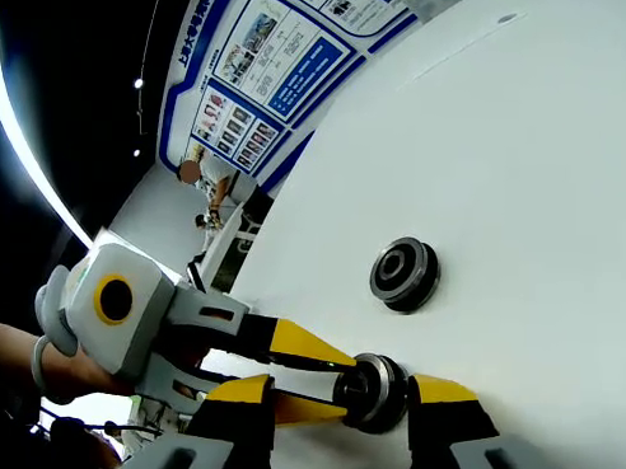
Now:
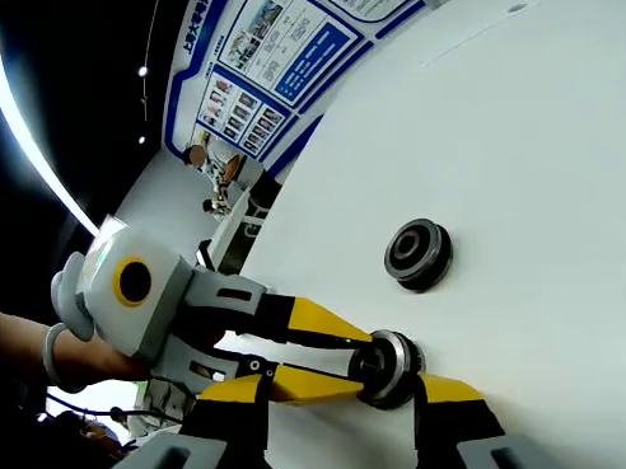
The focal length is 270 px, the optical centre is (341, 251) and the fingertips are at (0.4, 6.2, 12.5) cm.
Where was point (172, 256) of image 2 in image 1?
[154, 274]
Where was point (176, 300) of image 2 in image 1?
[158, 318]
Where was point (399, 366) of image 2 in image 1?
[383, 390]
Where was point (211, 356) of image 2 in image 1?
[193, 376]
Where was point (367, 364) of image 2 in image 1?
[351, 388]
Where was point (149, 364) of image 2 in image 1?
[133, 381]
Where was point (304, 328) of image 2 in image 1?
[286, 351]
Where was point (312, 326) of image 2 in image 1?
[294, 348]
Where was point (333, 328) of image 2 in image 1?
[317, 351]
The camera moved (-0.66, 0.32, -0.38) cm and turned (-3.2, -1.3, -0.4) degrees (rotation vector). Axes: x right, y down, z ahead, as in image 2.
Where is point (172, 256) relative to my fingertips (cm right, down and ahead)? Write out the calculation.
Match in image 1: (154, 274)
Lens distortion: too large to triangulate
Depth ≈ 14.1 cm
Right of the camera ≈ -10.2 cm
Down from the camera ≈ 0.3 cm
Offset = (right, down, depth) − fingertips = (-10.2, 0.3, 14.1) − (0.4, 6.2, 12.5) = (-10.6, -5.9, 1.6) cm
Between the fingers? no
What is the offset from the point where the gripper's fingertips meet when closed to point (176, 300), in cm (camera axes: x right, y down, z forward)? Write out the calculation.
Match in image 1: (158, 318)
Lens distortion: too large to triangulate
Depth ≈ 14.7 cm
Right of the camera ≈ -10.5 cm
Down from the camera ≈ 3.1 cm
Offset = (right, down, depth) − fingertips = (-10.5, 3.1, 14.7) − (0.4, 6.2, 12.5) = (-10.9, -3.1, 2.2) cm
Between the fingers? no
